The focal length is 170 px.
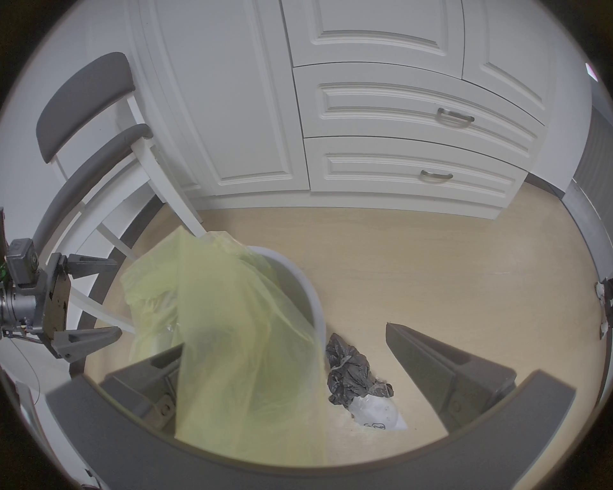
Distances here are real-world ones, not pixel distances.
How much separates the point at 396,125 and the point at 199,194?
0.762 meters

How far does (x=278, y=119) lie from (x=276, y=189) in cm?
23.7

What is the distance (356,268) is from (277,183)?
375 millimetres

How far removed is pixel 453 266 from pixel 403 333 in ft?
1.649

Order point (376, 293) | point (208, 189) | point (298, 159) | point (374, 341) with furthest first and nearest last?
point (208, 189), point (298, 159), point (376, 293), point (374, 341)

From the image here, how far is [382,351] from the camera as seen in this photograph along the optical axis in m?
0.308

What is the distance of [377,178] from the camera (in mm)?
464

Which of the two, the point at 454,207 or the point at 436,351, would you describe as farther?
the point at 454,207

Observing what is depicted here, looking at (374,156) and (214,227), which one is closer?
(374,156)

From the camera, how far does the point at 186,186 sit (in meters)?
0.597

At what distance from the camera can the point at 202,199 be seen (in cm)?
66.3

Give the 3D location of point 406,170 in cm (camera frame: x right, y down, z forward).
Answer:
(29.5, -22.0, 41.8)

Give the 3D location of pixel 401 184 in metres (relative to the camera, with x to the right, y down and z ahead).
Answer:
(0.298, -0.189, 0.459)

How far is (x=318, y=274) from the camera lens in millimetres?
449

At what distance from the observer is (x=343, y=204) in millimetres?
580

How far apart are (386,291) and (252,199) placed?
0.567 metres

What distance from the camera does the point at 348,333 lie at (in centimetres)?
34.5

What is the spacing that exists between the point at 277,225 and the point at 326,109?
0.393 metres

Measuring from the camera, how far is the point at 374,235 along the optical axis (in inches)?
19.76

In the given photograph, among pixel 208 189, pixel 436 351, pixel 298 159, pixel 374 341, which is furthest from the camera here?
pixel 208 189

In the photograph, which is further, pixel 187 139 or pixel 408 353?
pixel 187 139

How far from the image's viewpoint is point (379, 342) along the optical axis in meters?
0.321

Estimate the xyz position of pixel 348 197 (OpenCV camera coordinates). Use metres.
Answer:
(0.145, -0.165, 0.550)
